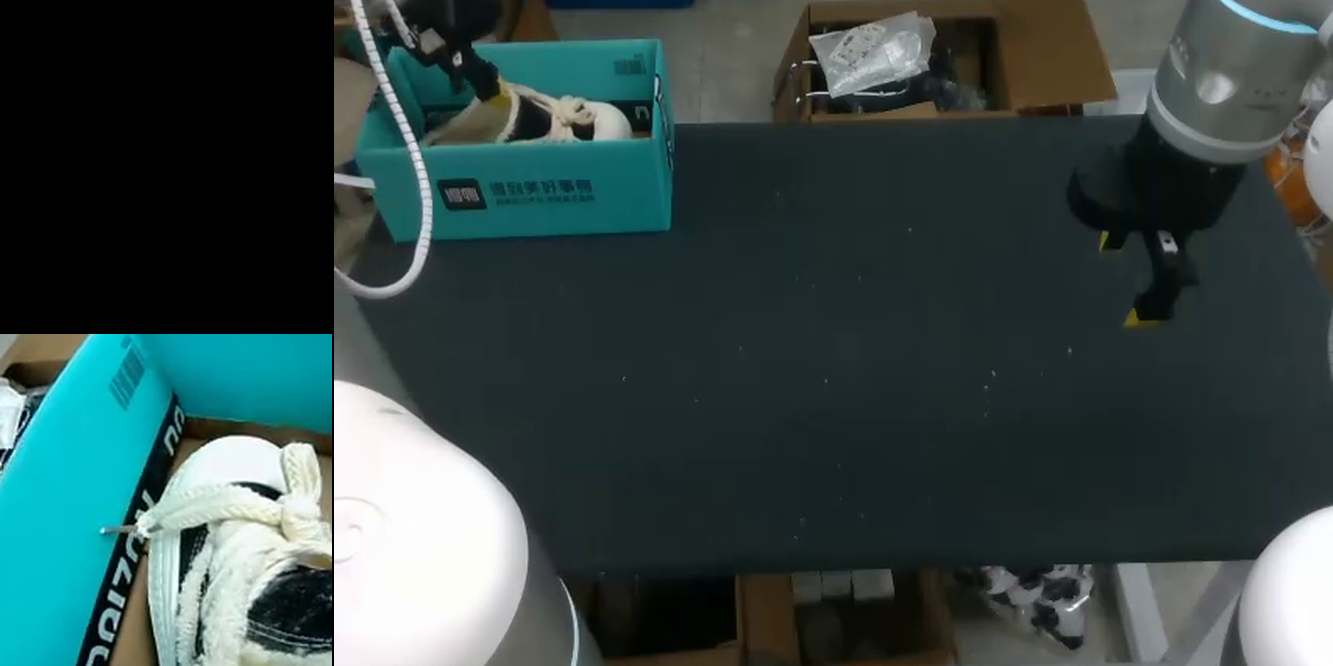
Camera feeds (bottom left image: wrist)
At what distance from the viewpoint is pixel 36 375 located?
4.164ft

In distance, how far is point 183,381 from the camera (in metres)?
0.241

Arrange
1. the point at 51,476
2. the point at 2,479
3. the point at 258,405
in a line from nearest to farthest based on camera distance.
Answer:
the point at 2,479 → the point at 51,476 → the point at 258,405

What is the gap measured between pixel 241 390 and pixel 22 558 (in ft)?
0.585

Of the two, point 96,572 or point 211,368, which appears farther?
point 211,368

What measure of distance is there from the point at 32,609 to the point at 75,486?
5.8 centimetres

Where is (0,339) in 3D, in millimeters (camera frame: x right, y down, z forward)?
(-1192, -1170, 2177)

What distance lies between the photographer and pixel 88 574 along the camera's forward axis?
17.2cm

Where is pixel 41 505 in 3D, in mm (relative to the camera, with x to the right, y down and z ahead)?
(-51, 1, 140)

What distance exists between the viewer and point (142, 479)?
21.8cm

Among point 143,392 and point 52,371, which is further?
point 52,371

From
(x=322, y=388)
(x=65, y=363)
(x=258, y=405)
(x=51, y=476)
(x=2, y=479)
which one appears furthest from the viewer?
(x=65, y=363)

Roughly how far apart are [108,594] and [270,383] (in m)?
0.167

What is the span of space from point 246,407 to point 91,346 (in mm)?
127

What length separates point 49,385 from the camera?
126.9cm

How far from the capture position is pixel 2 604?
0.121 meters

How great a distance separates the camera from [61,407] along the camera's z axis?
14.8 centimetres

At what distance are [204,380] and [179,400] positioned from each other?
1.20 inches

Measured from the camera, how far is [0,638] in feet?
0.391

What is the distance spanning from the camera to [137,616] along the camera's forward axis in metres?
0.212

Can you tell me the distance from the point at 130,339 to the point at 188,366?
0.159 feet

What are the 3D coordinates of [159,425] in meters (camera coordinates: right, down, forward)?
(-0.005, -0.049, 0.234)

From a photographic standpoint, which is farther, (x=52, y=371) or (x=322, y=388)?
(x=52, y=371)
